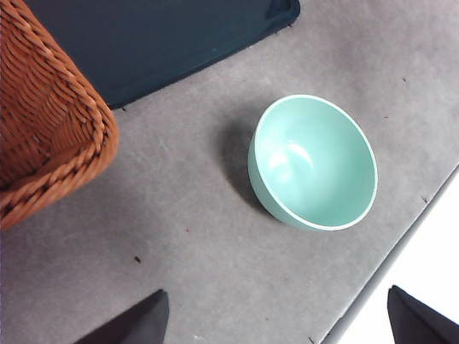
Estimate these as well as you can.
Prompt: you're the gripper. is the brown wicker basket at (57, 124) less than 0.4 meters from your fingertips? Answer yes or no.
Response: yes

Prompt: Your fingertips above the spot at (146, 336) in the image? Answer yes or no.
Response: yes

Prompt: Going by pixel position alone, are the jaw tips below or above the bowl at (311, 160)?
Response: below

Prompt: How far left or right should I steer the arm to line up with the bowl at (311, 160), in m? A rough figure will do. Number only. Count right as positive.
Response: 0.03

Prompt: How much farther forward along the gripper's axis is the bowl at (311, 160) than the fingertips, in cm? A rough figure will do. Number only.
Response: 26

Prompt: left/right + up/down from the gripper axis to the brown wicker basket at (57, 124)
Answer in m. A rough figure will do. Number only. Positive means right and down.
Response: (-0.15, -0.03)

